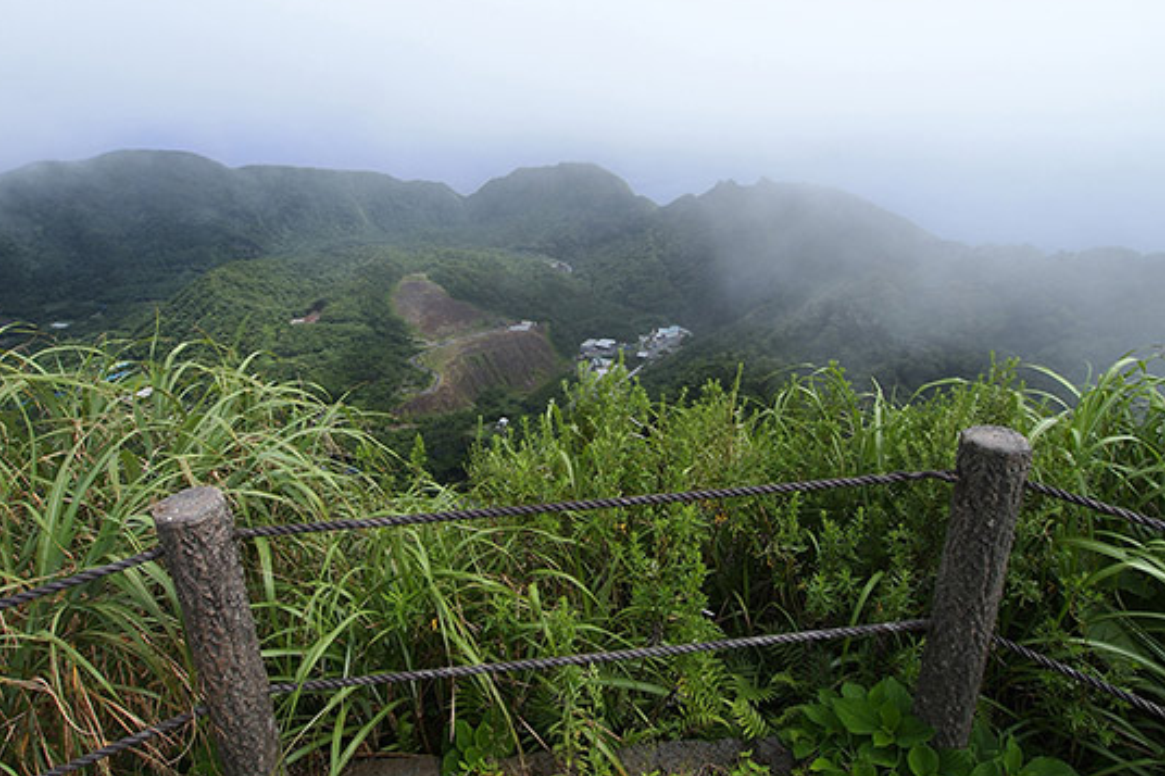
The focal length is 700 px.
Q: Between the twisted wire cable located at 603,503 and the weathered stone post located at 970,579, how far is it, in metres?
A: Approx. 0.81m
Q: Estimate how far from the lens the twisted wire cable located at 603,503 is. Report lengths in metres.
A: Approx. 1.50m
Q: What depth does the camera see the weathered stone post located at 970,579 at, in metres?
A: Approx. 1.50m
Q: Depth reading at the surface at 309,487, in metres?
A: Approx. 1.63m
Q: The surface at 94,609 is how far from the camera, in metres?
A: Approx. 1.51m
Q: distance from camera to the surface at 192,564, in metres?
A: Approx. 1.45m
